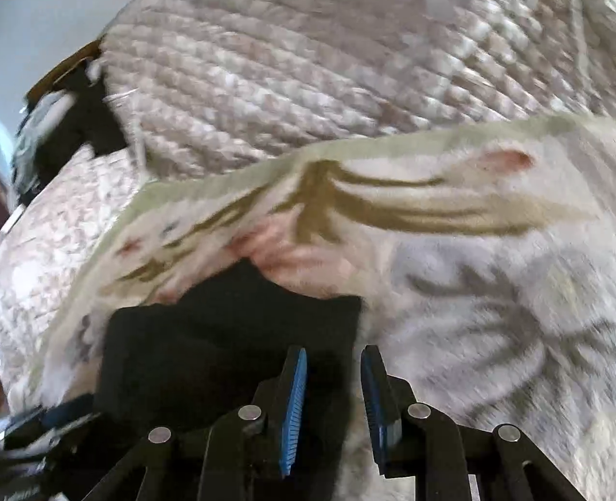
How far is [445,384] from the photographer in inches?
4.80

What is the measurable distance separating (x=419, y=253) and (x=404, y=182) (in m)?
0.10

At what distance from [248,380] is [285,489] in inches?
2.25

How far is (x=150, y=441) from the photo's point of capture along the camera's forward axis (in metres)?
0.06

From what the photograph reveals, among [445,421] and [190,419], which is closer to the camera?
[445,421]

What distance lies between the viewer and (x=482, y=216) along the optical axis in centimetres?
19.7

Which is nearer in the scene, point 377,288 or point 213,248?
point 377,288

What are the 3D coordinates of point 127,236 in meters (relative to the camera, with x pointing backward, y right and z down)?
(-0.421, -0.293, -0.029)

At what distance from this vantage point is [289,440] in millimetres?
66

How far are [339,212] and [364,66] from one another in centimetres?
23.4

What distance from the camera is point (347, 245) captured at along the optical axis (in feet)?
0.76

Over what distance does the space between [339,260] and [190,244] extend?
19.9cm

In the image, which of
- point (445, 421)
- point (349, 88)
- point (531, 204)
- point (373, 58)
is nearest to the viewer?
point (445, 421)

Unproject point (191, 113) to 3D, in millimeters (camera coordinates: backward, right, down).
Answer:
(-451, -204, -239)

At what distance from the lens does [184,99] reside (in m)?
0.44

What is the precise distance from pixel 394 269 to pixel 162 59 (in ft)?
1.77

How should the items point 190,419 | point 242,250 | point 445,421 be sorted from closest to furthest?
point 445,421 → point 190,419 → point 242,250

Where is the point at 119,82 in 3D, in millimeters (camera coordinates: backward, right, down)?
(-460, -399, -360)

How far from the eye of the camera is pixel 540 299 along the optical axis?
0.13 meters

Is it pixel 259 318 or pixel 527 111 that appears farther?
pixel 527 111

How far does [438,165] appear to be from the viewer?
0.27 meters

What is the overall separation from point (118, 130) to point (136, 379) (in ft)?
1.79

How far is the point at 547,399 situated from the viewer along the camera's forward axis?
0.09 metres
